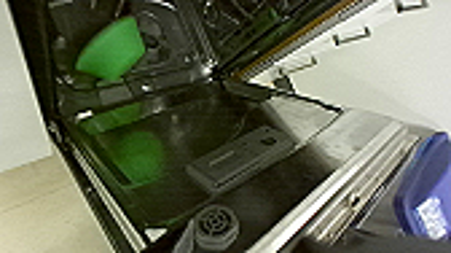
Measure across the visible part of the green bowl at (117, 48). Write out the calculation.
Physical size ≈ 20.2 cm
Opposite edges: (89, 71), (139, 31)
Size in the image = √((139 - 89)² + (71 - 31)²) = 64 px
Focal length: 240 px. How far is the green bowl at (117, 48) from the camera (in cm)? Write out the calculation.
Distance = focal length · physical size / size in the image = 240 · 20.2 / 64 = 75.8 cm
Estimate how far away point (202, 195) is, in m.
0.363
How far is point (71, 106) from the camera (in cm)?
68.0
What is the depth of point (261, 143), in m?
0.452
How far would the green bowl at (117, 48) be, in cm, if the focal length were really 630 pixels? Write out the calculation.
Distance = focal length · physical size / size in the image = 630 · 20.2 / 64 = 198.8 cm
